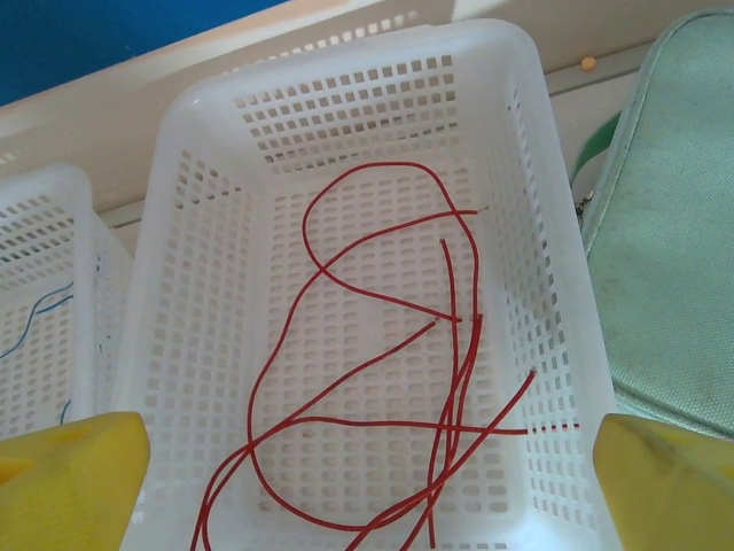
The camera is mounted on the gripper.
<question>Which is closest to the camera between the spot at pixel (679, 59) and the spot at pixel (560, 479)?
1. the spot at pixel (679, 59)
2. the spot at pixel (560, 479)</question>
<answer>2</answer>
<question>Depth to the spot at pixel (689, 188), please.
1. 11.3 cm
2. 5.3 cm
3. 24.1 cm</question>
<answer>3</answer>
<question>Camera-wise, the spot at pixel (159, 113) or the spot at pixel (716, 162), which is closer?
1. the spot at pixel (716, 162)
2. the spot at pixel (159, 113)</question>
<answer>1</answer>
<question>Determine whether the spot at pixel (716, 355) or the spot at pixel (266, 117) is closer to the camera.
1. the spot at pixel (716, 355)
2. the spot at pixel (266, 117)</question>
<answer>1</answer>
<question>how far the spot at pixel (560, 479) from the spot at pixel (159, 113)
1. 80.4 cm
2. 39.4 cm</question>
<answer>2</answer>
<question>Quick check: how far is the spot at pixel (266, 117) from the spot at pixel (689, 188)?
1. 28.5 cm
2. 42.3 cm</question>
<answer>1</answer>
